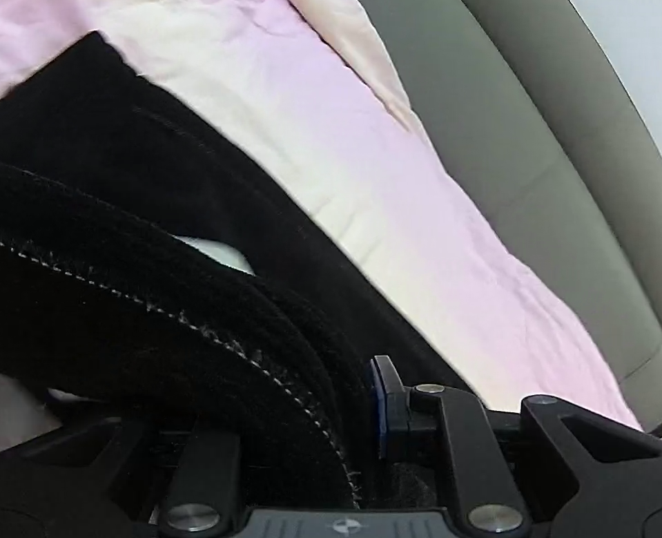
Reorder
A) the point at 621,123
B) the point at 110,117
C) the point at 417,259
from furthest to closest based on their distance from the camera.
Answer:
the point at 621,123 > the point at 417,259 > the point at 110,117

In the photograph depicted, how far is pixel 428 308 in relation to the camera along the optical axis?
2.290ft

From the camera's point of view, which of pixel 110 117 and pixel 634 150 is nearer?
pixel 110 117

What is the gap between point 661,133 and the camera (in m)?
1.098

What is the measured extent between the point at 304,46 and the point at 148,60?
42.0 cm

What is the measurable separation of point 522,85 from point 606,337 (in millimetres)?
651

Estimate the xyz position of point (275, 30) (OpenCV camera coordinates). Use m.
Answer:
(-0.089, -0.366, 0.736)

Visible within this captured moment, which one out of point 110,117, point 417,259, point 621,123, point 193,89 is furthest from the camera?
point 621,123

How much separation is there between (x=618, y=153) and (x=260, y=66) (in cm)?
84.2

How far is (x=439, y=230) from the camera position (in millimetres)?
873

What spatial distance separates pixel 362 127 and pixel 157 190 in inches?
20.99

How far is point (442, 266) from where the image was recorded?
81.6cm

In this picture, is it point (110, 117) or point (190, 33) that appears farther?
point (190, 33)

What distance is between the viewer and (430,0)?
1.069 metres

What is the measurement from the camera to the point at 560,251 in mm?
1141

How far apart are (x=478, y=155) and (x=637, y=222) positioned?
1.387ft

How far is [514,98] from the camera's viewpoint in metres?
1.089

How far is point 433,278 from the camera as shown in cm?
76.0

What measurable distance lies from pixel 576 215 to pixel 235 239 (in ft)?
3.168

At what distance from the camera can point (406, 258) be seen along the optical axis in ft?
2.365

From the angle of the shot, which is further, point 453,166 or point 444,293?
point 453,166

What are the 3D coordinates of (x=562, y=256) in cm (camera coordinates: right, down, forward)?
(54.8, -2.6, 114.3)

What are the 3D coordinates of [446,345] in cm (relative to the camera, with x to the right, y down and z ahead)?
(15.7, 10.5, 68.9)
